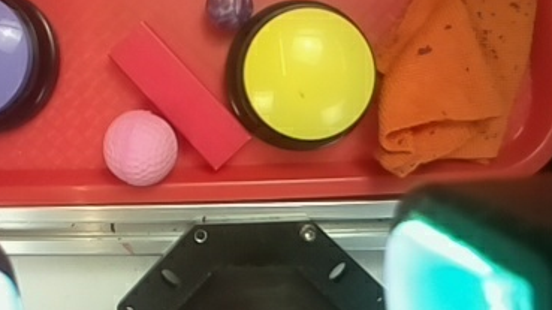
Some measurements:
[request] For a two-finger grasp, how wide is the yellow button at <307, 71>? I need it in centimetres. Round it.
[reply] 8 cm
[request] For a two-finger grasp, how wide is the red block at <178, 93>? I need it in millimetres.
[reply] 28 mm
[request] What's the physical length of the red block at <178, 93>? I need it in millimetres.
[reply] 90 mm
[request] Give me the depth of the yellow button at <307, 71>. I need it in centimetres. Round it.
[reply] 26 cm
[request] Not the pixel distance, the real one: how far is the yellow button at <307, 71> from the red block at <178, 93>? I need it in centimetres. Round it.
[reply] 7 cm
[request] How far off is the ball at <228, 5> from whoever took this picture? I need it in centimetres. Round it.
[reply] 28 cm
